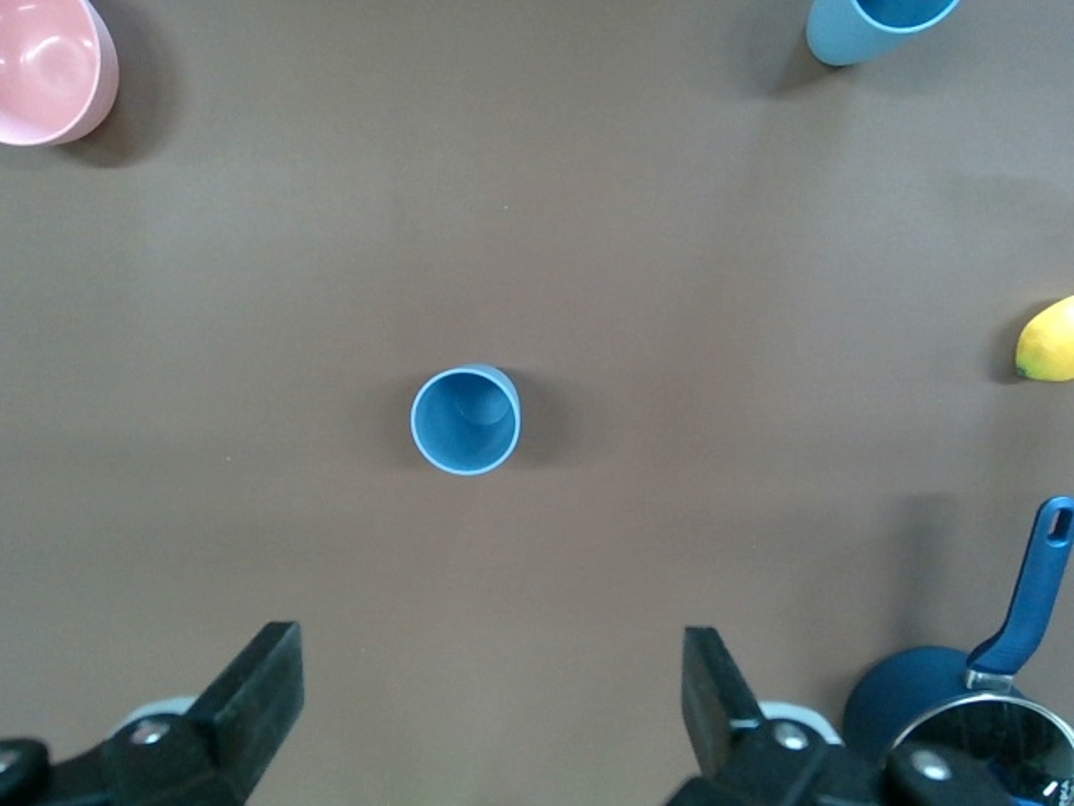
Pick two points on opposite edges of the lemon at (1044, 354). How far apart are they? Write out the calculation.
Real size ≈ 5.7 cm
Edge pixels: (1044, 309), (1044, 380)
Size in the image = 380 − 309 = 71 px
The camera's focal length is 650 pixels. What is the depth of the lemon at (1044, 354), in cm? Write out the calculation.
Depth = focal length × real size / size in the image = 650 × 5.7 / 71 = 52.2 cm
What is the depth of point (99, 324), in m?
0.571
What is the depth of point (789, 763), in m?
0.097
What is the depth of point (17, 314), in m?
0.572
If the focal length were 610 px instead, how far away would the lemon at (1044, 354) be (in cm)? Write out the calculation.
Depth = focal length × real size / size in the image = 610 × 5.7 / 71 = 49.0 cm
